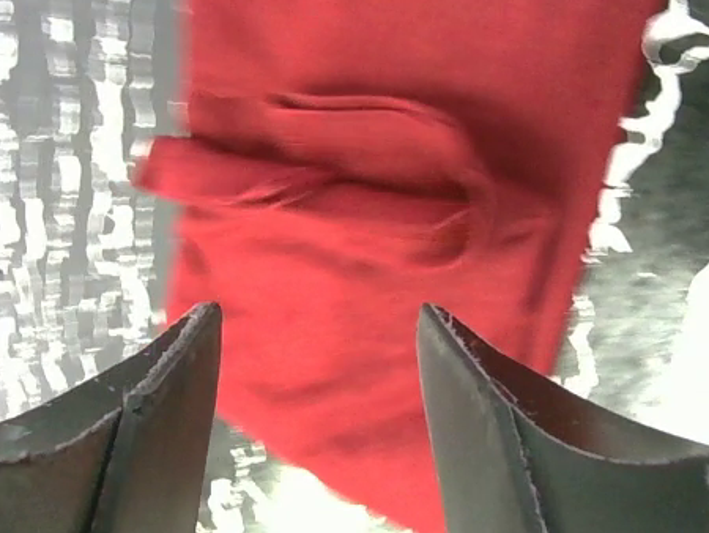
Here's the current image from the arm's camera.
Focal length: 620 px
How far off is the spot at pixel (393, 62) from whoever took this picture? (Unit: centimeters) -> 25.5cm
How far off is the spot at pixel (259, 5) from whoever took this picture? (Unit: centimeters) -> 28.0cm
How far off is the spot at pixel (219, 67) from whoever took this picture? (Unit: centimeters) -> 30.0cm
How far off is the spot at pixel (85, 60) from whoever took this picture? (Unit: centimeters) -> 40.8cm
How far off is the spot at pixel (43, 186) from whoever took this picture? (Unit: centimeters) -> 47.6cm
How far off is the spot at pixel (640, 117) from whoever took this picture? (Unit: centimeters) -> 21.4cm
